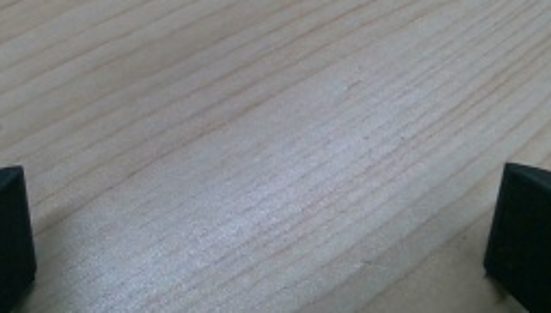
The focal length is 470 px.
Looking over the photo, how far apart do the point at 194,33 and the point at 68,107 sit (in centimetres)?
4.4

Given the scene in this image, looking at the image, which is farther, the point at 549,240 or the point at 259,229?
the point at 259,229

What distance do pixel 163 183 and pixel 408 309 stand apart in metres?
0.066

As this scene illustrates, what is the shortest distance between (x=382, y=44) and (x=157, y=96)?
68mm

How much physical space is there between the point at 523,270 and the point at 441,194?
1.67 inches

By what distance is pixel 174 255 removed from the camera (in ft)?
0.373

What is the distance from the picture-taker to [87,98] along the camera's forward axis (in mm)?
129

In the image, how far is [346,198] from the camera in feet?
0.412

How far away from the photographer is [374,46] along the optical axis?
144mm

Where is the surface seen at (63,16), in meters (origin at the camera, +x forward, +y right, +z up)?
(0.143, -0.068, 0.045)

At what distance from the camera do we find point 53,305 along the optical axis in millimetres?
101

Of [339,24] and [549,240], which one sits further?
[339,24]

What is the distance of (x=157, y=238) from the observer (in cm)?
11.5

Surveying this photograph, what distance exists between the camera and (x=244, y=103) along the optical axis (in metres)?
0.133

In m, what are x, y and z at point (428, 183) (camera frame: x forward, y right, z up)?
(0.129, 0.039, -0.007)

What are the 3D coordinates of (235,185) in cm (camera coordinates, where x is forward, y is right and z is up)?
(12.4, -1.1, -0.8)

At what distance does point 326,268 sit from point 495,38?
8.8 centimetres

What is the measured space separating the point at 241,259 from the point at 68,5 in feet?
0.325

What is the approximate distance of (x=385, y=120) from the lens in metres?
0.136

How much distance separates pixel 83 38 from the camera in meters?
0.139
